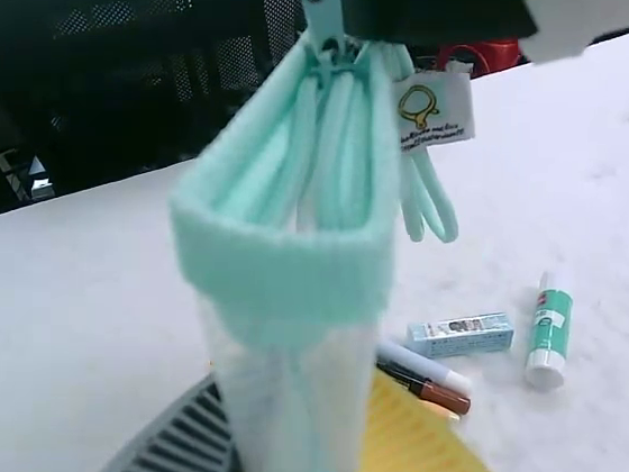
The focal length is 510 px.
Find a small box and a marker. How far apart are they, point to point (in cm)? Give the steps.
Small box: pixel (485, 332), depth ~ 28.6 cm
Marker: pixel (421, 365), depth ~ 28.4 cm
Difference in the image plane ~ 4.1 cm
Depth difference = 28.6 - 28.4 = 0.2 cm
Total distance = sqrt(difference in the image plane**2 + depth difference**2) = sqrt(4.1**2 + 0.2**2) = 4.1 cm
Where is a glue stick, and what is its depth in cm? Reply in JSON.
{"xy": [543, 370], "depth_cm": 26.3}
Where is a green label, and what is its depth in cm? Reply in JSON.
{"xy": [550, 334], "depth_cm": 27.6}
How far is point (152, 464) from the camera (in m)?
0.12
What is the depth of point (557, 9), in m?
0.11
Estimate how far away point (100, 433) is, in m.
0.27
